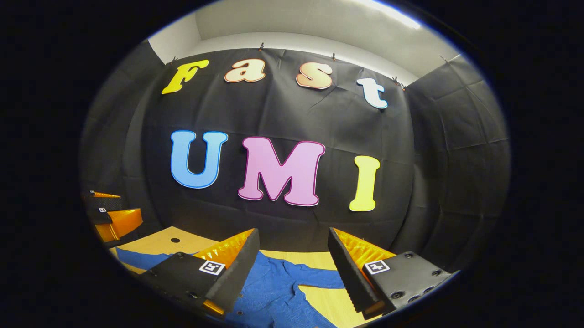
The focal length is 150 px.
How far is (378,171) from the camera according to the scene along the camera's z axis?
654mm

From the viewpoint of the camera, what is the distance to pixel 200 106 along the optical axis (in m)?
0.574

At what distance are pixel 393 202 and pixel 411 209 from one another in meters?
0.181

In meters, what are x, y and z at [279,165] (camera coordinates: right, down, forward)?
(-0.056, -0.010, 0.597)

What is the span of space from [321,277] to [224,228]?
0.507 meters

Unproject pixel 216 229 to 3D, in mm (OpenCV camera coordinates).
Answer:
(-380, 352, 598)

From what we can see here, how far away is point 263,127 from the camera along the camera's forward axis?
0.605 meters

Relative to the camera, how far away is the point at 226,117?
59.1 centimetres

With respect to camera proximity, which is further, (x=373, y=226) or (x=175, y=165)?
(x=373, y=226)

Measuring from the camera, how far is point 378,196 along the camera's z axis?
0.643 metres

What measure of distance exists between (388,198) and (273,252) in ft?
2.233

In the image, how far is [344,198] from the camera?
62.1cm

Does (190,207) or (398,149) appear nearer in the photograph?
(190,207)

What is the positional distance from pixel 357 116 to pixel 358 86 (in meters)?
0.279

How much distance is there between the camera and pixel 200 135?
0.577 m

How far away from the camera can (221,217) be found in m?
0.596
